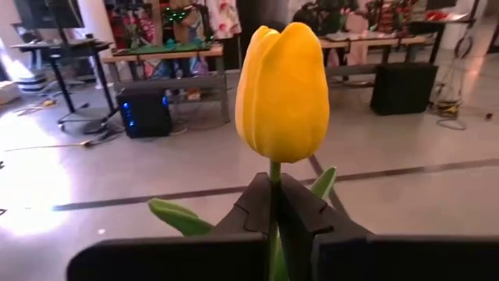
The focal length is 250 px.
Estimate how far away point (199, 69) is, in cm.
324.7
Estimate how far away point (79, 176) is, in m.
2.30
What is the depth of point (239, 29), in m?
4.91
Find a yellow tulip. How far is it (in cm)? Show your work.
Position in the image: (281, 100)
Edge pixels: (282, 32), (282, 161)
Size in pixels = 161 − 32 = 129 px
Real size ≈ 4.2 cm
Depth = focal length × real size / size in pixels = 250 × 4.2 / 129 = 8.1 cm
